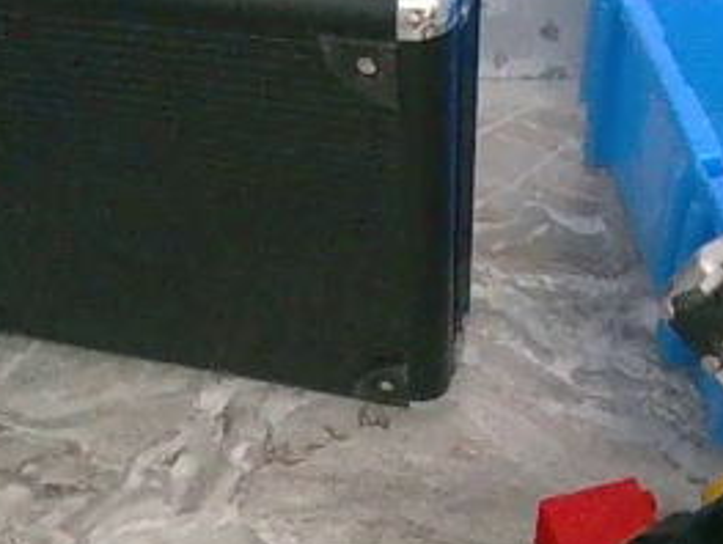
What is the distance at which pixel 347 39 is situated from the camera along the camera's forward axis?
32.9 cm

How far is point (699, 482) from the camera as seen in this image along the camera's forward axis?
44.5 cm

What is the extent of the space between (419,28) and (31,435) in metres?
0.270

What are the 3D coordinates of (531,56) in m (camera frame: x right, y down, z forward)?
(0.099, -0.126, 0.652)

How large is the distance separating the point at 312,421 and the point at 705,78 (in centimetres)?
28.2

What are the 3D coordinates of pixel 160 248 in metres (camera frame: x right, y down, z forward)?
(-0.080, -0.009, 0.428)

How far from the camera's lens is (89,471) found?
0.464m

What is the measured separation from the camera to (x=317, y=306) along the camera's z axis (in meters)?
0.428

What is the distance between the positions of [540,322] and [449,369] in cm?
7.6

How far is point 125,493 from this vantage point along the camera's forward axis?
1.495 ft

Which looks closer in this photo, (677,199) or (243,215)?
(243,215)

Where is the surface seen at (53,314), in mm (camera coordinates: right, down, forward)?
(-140, 20, 485)

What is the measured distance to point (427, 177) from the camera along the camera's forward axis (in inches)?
14.47

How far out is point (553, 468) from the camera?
1.485 feet

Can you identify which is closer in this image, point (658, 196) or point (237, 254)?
point (237, 254)

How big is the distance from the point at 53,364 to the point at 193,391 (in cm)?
7.3

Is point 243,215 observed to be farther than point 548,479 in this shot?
No

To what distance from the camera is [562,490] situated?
1.460 feet

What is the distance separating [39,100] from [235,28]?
0.292 feet

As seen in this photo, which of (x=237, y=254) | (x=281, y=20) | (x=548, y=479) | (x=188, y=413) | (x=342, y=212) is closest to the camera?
(x=281, y=20)

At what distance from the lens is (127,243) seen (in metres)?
0.431

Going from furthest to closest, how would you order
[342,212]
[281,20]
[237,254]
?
[237,254] → [342,212] → [281,20]

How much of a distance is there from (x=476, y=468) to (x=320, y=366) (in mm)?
79
